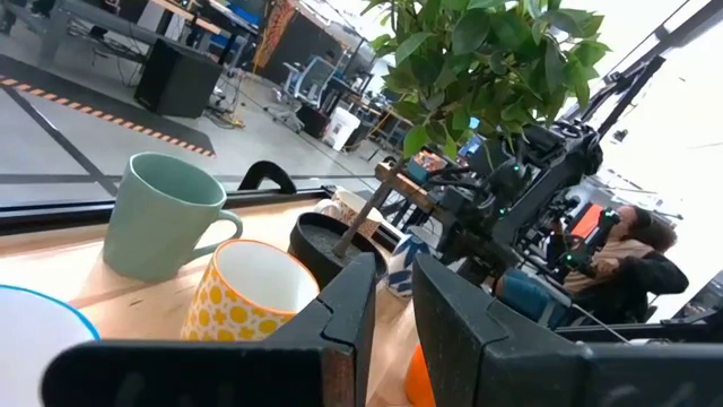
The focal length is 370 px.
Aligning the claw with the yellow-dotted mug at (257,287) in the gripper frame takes 98mm left and 108mm down.
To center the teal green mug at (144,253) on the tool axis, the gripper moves 208mm left and 96mm down.
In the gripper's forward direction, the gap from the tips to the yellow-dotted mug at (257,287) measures 159mm.
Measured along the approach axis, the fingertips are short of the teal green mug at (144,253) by 194mm.
